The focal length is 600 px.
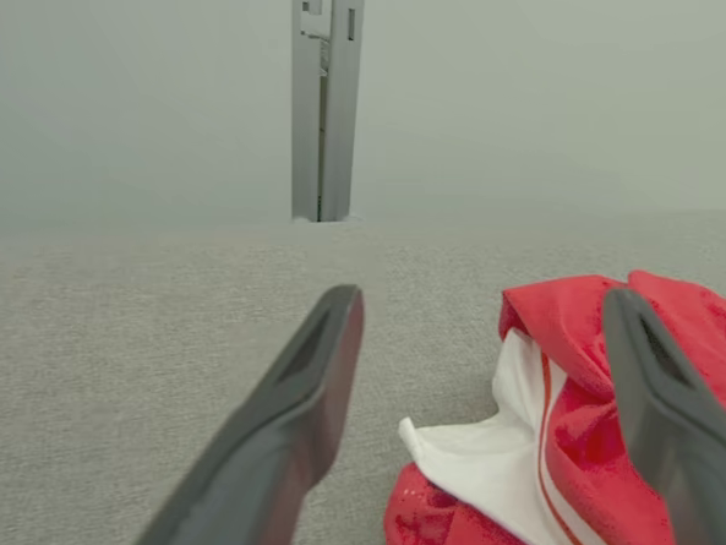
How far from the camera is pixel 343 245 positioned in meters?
0.45

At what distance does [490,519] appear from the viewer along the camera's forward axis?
0.20 meters

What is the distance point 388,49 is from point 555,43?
0.23 metres

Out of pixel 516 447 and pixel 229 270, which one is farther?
pixel 229 270

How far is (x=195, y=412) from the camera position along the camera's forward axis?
11.28 inches

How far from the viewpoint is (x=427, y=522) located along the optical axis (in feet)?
0.68

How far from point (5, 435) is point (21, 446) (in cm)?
1.0

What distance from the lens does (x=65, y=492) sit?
0.25m

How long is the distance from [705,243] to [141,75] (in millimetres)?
611

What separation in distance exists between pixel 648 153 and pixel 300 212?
1.777 feet

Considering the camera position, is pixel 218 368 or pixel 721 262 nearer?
pixel 218 368

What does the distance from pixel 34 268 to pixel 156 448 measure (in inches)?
7.33

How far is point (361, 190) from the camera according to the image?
2.680ft

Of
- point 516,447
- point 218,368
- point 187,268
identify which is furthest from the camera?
point 187,268

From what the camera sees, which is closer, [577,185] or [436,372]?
[436,372]

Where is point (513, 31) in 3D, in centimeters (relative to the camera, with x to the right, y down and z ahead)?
(19.3, -31.2, 75.0)

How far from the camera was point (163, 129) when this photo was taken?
72.1 cm

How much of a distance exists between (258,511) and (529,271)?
380 millimetres

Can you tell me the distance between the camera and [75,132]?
703mm

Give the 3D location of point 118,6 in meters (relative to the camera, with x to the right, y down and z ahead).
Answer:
(-0.247, -0.272, 0.652)

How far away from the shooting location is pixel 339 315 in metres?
0.10

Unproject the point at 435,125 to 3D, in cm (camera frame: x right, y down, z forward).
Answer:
(9.7, -19.6, 79.0)

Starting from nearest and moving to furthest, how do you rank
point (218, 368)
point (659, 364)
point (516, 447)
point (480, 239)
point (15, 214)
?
point (659, 364), point (516, 447), point (218, 368), point (480, 239), point (15, 214)
